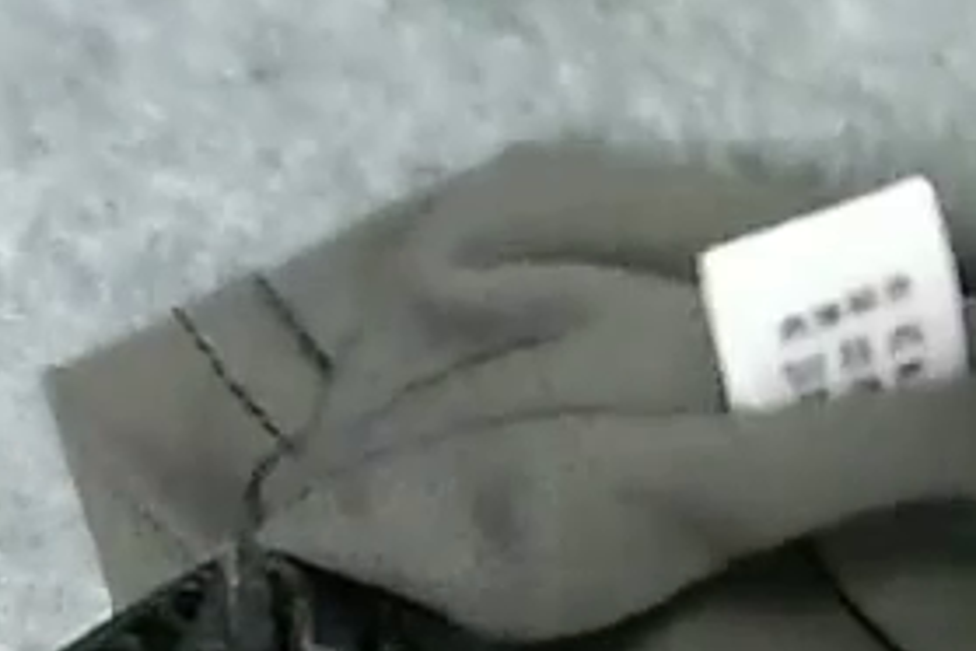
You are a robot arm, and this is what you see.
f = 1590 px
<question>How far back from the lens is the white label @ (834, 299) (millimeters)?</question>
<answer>I'd estimate 121mm.</answer>
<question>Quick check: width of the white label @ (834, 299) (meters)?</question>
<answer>It measures about 0.019m.</answer>
